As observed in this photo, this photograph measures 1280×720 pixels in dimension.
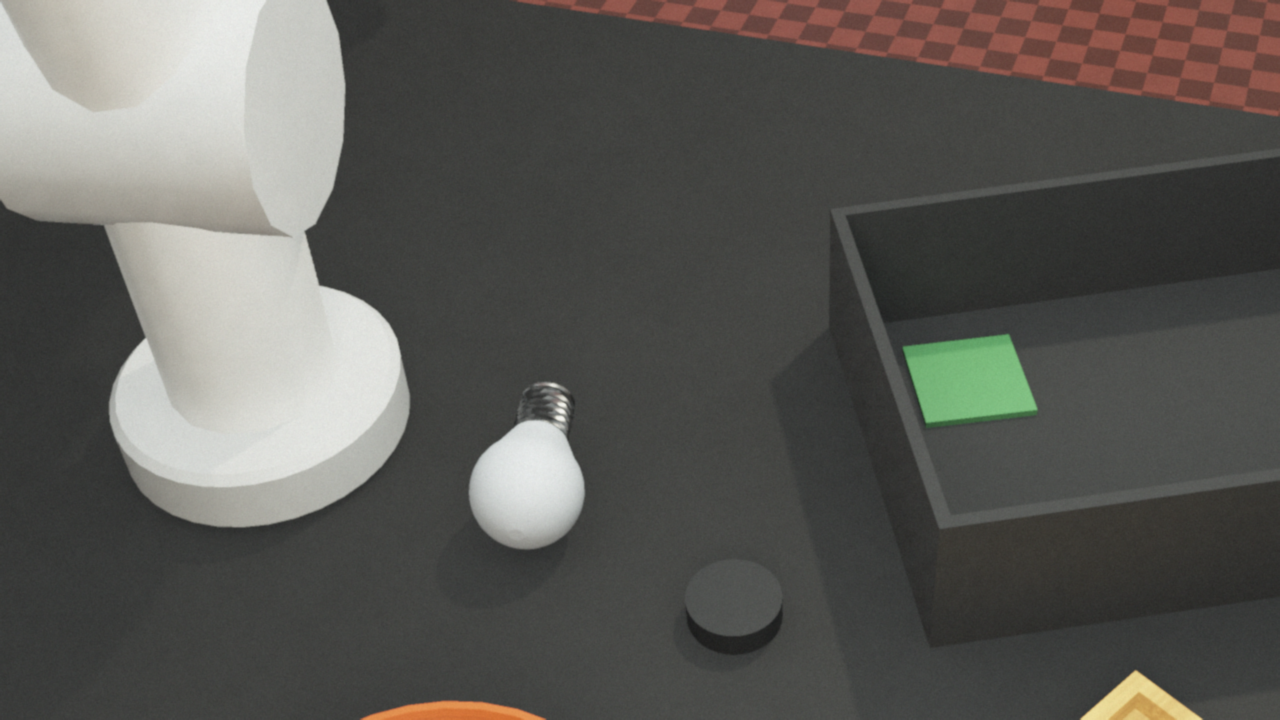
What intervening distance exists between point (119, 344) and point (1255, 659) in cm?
56.5

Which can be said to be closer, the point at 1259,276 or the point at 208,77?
the point at 208,77

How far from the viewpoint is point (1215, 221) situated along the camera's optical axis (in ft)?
2.653

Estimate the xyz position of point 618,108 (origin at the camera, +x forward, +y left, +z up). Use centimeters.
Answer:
(98.2, 1.3, 14.8)

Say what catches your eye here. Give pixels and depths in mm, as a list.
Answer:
- tile (968, 381): 788 mm
- cap (734, 606): 693 mm

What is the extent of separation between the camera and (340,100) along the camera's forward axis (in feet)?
2.343

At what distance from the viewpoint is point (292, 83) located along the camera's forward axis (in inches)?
26.05

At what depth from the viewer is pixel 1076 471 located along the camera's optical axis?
74.7 centimetres

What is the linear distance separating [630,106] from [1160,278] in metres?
0.325

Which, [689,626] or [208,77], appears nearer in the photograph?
[208,77]

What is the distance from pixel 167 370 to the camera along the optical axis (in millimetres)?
744

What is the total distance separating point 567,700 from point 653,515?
10.4 cm

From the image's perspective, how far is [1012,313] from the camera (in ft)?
2.708

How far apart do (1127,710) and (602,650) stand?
0.212 meters

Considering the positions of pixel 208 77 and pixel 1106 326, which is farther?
pixel 1106 326

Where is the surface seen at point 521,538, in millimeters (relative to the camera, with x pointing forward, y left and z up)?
(715, 51, -77)

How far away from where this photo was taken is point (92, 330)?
2.853 feet

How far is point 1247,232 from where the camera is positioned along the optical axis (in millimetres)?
816
